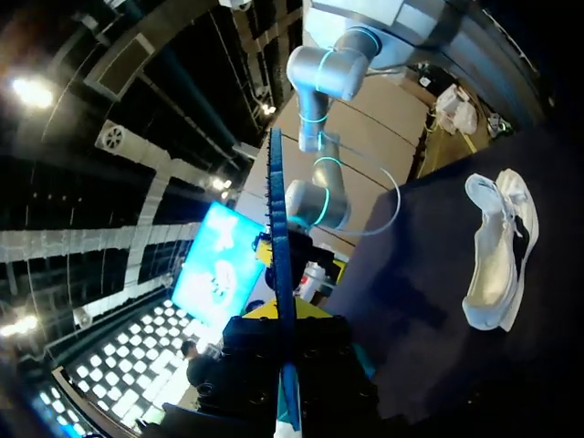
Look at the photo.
the surface at (x=229, y=169) vs the surface at (x=294, y=174) closest = the surface at (x=294, y=174)
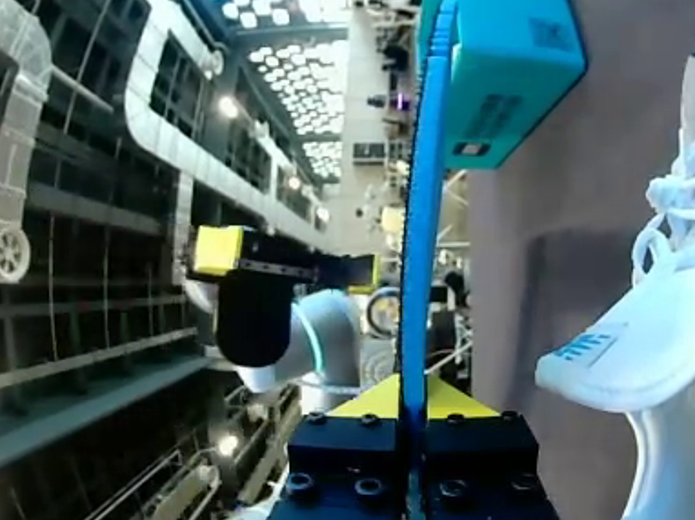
the surface at (x=257, y=179) vs the surface at (x=515, y=431) closest = the surface at (x=515, y=431)
